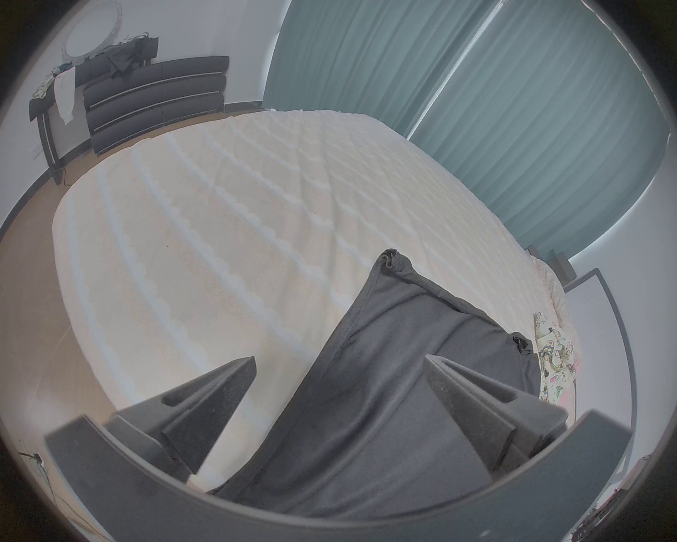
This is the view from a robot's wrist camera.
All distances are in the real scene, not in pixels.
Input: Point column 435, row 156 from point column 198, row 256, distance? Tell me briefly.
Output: Around 1.627 metres.
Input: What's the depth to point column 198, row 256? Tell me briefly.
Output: Depth: 0.180 metres.
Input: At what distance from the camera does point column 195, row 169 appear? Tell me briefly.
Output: Estimated at 0.241 metres.
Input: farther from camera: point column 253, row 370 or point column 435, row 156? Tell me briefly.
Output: Point column 435, row 156 is farther.
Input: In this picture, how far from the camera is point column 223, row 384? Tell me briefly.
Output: Estimated at 0.063 metres.
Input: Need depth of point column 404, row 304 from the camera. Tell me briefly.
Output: That's 0.248 metres.
